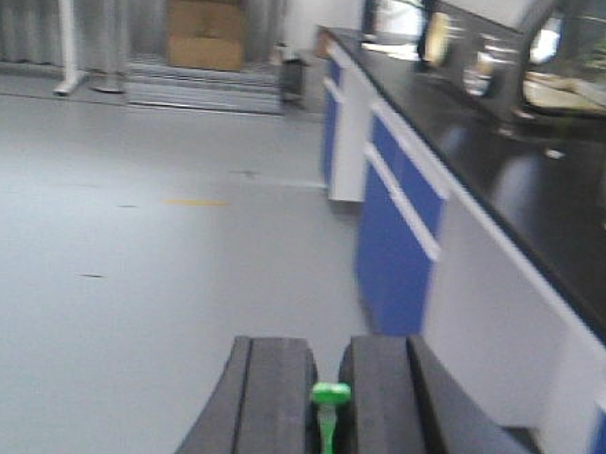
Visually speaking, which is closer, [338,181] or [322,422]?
[322,422]

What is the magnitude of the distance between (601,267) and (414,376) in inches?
35.30

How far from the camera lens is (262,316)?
2.10 m

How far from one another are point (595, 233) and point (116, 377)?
48.85 inches

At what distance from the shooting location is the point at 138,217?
270.7 centimetres

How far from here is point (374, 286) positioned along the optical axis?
2.01 metres

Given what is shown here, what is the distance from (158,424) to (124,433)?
7.6 cm

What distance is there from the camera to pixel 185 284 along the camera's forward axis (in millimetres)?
2243

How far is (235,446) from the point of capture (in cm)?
9.4

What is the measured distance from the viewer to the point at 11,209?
8.801 ft

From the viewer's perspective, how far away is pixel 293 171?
340.3 centimetres

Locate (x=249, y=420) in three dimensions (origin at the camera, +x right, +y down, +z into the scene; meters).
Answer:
(-0.008, 0.028, 0.100)

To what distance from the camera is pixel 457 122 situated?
5.239 ft

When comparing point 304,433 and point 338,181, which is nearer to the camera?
point 304,433

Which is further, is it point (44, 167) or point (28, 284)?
point (44, 167)

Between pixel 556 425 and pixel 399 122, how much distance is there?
0.82 m

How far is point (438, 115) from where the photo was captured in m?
1.66

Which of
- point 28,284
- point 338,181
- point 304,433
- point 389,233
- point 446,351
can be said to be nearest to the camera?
point 304,433

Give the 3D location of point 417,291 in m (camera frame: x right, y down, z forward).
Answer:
(0.265, 0.151, 1.573)

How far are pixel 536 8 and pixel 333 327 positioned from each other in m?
1.08

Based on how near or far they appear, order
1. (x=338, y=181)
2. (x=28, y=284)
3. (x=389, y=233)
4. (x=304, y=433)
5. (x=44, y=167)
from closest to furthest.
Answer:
(x=304, y=433) < (x=389, y=233) < (x=28, y=284) < (x=338, y=181) < (x=44, y=167)

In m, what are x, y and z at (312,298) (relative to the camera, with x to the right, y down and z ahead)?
(0.032, 0.234, 2.225)

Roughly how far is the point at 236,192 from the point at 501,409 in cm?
174.0
